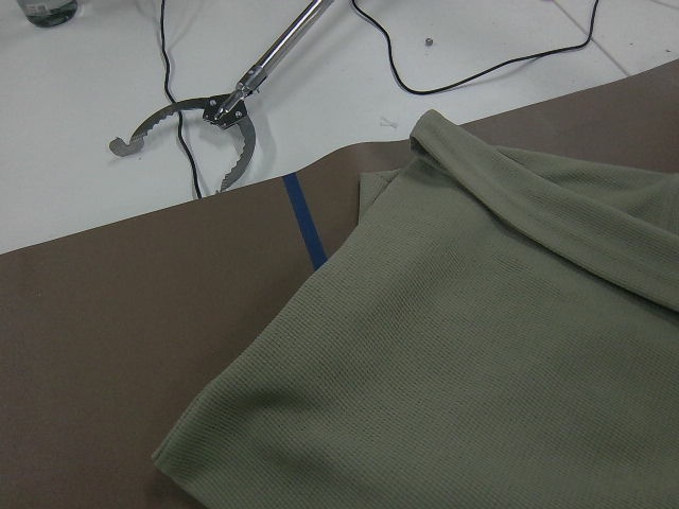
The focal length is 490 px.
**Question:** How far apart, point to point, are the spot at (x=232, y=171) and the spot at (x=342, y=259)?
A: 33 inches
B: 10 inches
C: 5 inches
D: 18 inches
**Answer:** B: 10 inches

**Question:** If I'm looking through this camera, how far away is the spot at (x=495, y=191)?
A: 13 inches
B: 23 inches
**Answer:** A: 13 inches

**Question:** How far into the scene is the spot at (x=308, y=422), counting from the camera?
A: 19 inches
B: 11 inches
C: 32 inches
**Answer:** B: 11 inches

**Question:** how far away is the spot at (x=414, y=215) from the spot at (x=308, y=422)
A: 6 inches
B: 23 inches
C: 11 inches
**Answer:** A: 6 inches

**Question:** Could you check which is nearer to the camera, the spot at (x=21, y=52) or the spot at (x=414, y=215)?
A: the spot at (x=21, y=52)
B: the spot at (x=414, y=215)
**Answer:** B: the spot at (x=414, y=215)

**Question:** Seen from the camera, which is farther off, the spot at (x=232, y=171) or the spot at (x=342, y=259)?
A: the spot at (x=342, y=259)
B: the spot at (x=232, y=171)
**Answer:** B: the spot at (x=232, y=171)

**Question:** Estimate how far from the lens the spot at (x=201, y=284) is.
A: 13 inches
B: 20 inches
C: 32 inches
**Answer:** A: 13 inches

